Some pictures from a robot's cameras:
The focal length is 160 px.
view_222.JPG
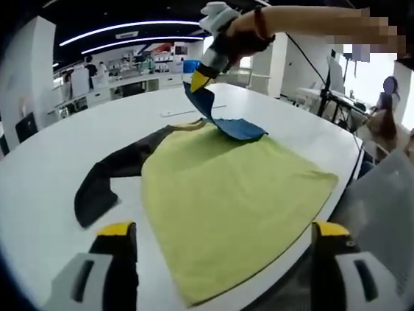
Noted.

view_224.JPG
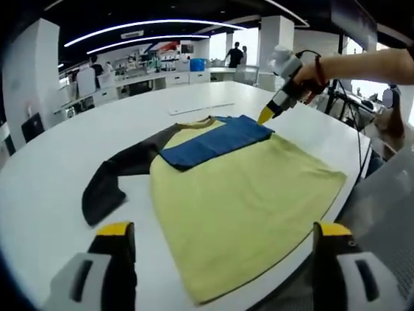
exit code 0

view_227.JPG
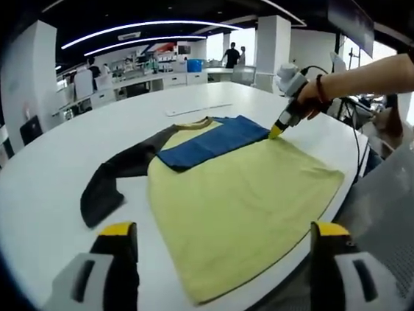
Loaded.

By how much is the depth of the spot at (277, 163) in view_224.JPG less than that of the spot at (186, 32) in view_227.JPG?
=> 519.5cm
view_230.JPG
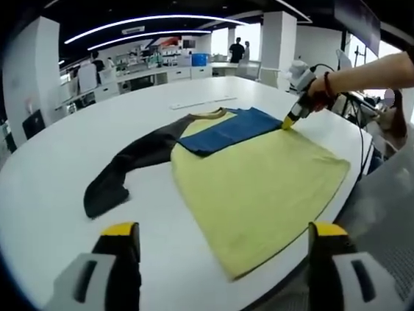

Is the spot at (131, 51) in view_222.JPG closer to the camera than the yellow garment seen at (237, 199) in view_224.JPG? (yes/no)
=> No
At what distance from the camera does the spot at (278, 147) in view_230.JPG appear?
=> 34.0cm
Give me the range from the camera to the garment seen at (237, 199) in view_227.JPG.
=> 24.1cm
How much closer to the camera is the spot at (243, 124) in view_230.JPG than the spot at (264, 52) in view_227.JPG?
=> 322.2cm
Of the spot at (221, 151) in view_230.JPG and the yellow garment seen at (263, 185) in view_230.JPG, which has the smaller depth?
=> The yellow garment seen at (263, 185) in view_230.JPG
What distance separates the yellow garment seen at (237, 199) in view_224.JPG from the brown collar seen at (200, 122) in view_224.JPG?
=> 31.5cm
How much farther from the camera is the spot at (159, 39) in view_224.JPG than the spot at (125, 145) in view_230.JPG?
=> 493.5cm
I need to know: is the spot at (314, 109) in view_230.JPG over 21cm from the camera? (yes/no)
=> Yes
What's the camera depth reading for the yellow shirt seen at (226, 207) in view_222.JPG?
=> 23.2cm
